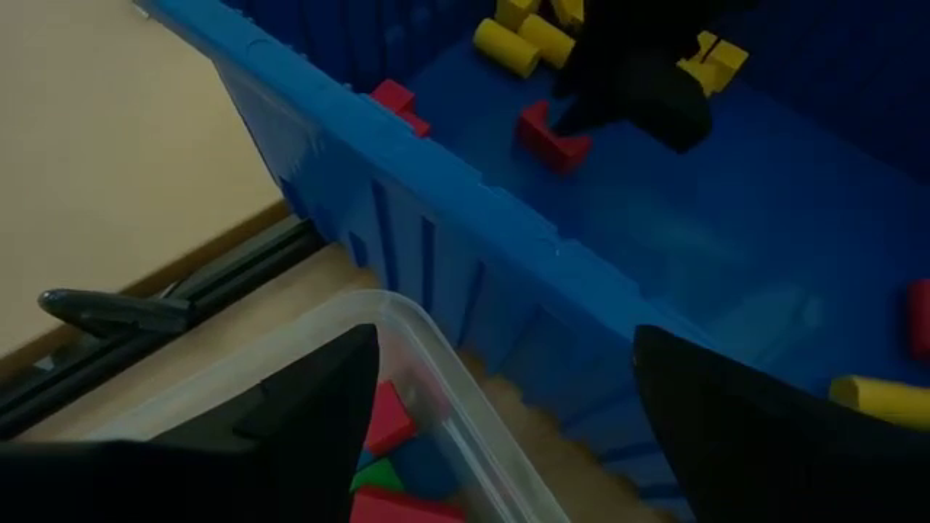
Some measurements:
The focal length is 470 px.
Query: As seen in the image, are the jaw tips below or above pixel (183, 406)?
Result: above
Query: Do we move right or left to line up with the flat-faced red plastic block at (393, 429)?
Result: left
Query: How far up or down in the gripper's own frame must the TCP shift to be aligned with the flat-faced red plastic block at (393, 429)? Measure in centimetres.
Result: down by 12.4 centimetres
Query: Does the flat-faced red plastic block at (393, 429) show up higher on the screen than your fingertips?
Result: no
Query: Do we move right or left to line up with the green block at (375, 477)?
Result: left
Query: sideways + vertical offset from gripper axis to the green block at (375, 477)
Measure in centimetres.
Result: left by 6.5 centimetres and down by 15.7 centimetres
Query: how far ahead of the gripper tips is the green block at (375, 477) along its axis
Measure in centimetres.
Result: approx. 12.1 centimetres
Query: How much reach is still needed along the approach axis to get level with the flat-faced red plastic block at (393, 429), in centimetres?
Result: approx. 12.3 centimetres
